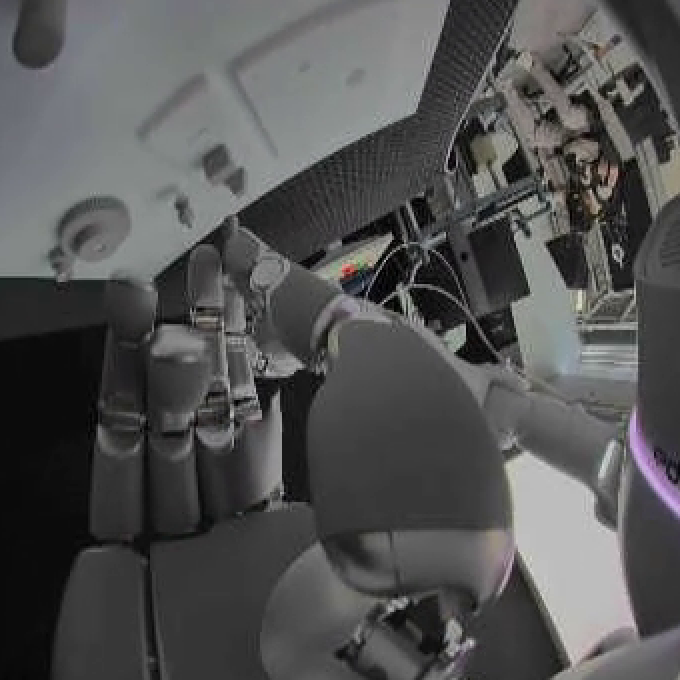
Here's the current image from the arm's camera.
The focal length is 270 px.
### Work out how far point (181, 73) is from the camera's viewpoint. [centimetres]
10.2cm.

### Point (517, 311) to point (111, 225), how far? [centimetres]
362.7cm.

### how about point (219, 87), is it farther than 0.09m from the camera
Yes.

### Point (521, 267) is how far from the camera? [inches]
43.3in.

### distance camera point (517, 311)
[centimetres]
292.4cm.

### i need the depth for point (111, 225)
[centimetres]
15.0cm.

